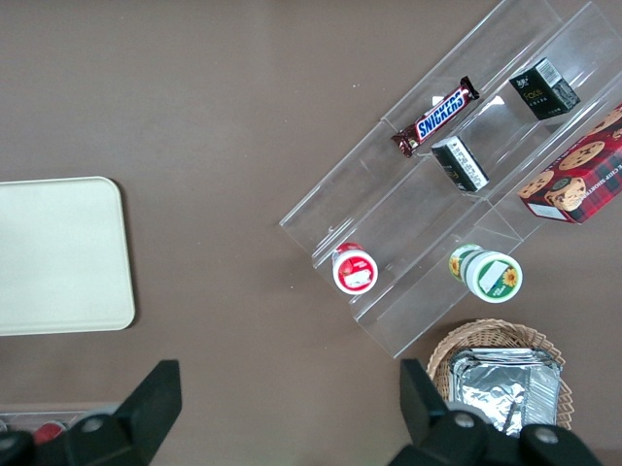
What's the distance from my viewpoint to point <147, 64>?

23.2 in

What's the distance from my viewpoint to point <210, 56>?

23.1 in

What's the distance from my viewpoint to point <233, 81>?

23.3 in

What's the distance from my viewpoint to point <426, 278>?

23.8 in

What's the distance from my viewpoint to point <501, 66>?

22.6 in

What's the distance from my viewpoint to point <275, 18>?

22.8 in

